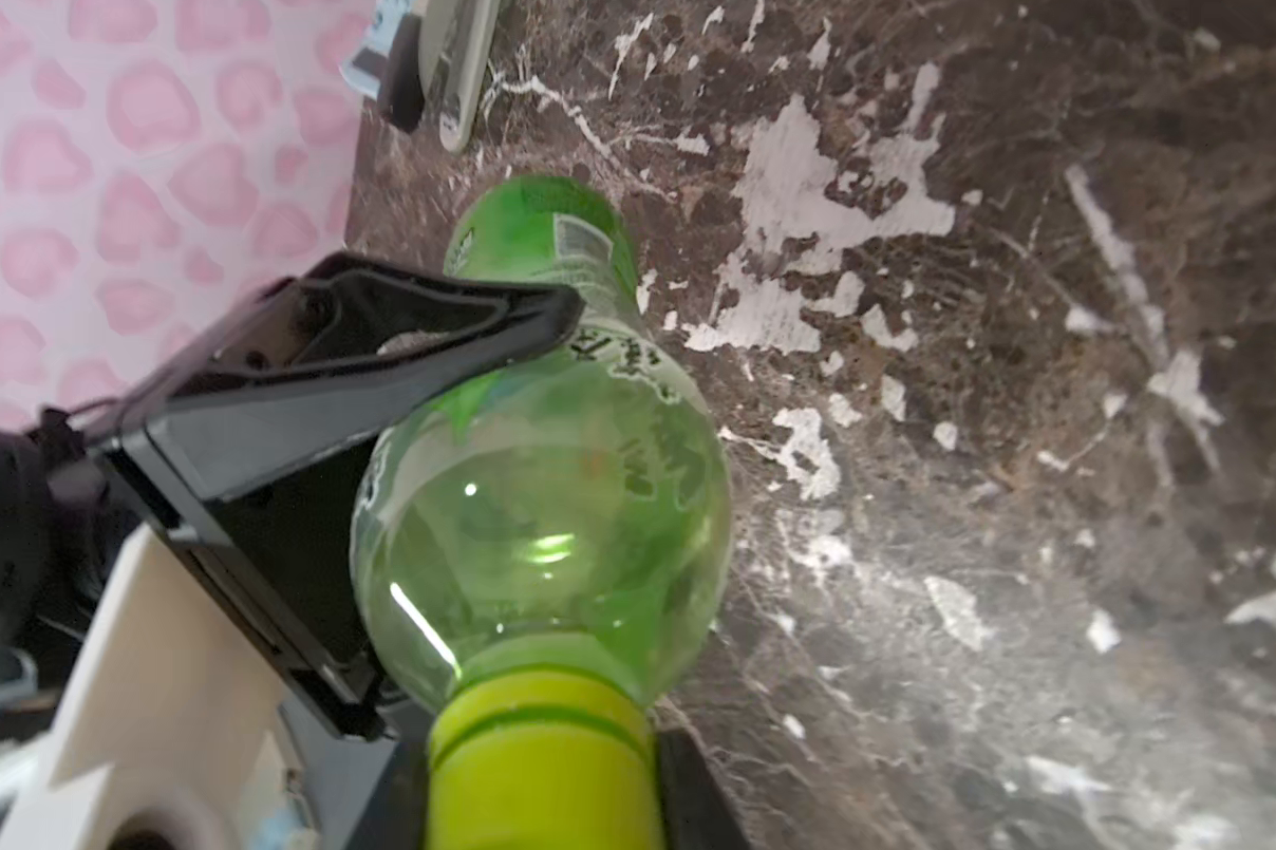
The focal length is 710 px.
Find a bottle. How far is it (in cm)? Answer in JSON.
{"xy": [541, 505], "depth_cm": 10.8}
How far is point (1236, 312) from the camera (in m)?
0.180
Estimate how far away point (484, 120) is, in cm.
47.9
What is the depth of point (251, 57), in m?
0.640
